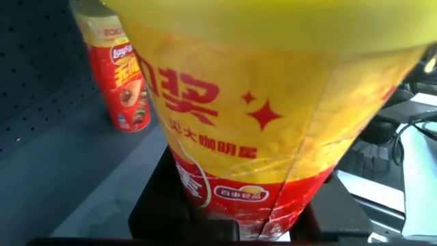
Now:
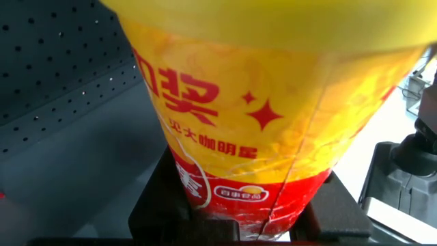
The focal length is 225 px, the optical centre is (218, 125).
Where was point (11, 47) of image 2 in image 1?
out of view
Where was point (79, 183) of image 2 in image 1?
[42, 197]
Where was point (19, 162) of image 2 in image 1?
out of view
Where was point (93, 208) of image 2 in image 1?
[58, 218]
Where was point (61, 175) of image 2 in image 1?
[23, 192]
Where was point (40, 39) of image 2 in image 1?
out of view
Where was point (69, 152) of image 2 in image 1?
[30, 168]
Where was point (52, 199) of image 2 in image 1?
[15, 216]
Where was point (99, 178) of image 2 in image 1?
[63, 189]
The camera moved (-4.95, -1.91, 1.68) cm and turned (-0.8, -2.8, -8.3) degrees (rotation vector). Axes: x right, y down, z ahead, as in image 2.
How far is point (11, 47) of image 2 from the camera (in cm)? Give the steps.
In image 1: out of view, so can't triangulate
Depth by eye ≈ 23.4 cm
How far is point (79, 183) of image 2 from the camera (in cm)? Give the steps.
In image 1: (42, 197)
Lens distortion: small
Without the rotation = (42, 197) rotated by (0.8, 2.8, 8.3) degrees = (52, 167)
Parallax in x = 52 - 79 = -27 px
Pixels from centre = 52 - 218 = -166 px
Depth = (focal length · move right - pixels from centre · move ahead) / parallax = (225 · (-4.95) - (-166) · 1.68) / (-27) = (-1113.75 - (-278.88)) / (-27) = -834.87 / (-27) = 30.9 cm
